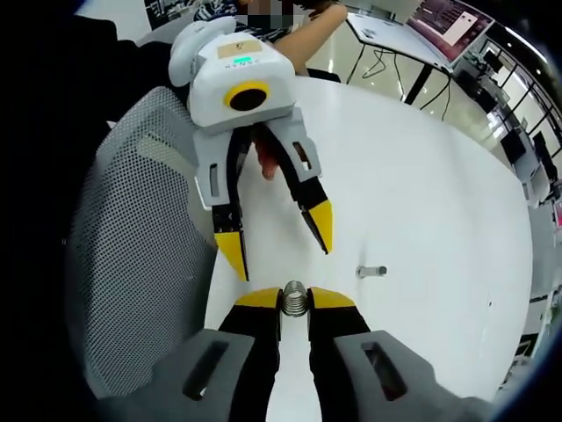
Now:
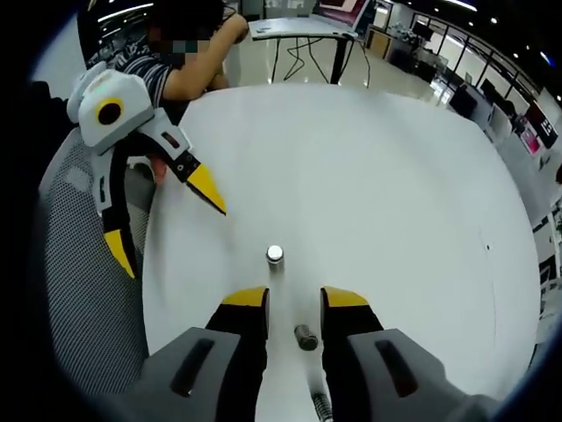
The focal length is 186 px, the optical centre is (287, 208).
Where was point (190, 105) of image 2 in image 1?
hidden
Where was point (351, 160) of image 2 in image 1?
[422, 198]
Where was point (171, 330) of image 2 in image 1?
hidden
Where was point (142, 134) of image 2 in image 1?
[270, 131]
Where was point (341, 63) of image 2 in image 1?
[422, 84]
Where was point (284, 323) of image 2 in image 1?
hidden
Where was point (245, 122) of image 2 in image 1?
[339, 127]
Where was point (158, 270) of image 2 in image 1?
hidden
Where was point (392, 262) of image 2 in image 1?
[426, 293]
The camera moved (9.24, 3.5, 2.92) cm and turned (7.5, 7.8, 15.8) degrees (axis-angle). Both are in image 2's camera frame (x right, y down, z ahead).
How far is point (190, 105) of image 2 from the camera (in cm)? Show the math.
In image 1: hidden, so can't triangulate
Depth ~ 35.8 cm
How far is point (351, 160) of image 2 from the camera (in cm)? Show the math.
In image 1: (422, 198)
Lens distortion: too large to triangulate
Depth ~ 27.1 cm
